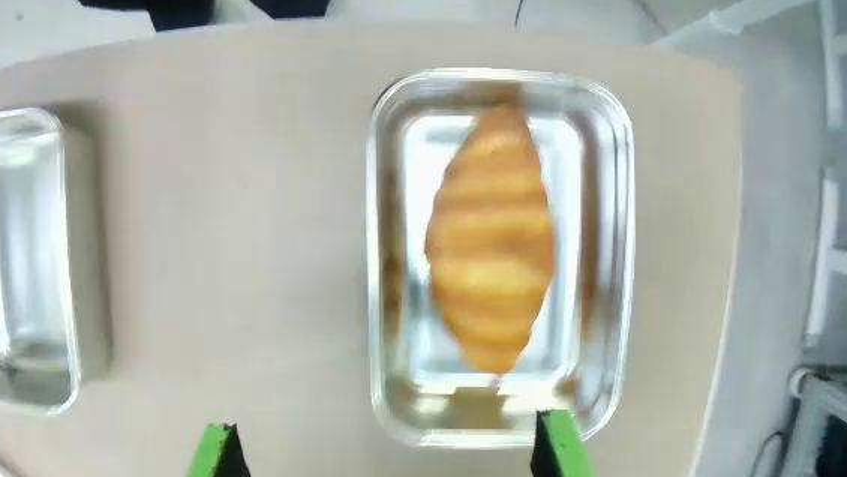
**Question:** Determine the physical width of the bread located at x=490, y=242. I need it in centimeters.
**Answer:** 6.4 cm

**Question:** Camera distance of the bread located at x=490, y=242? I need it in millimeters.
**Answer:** The depth is 256 mm.

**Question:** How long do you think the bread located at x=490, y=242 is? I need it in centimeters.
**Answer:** I'd put the bread located at x=490, y=242 at 13.6 cm.

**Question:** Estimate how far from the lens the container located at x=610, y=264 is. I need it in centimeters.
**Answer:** Maybe 26.0 cm.

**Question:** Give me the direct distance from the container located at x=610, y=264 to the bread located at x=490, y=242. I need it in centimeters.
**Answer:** approx 6.6 cm

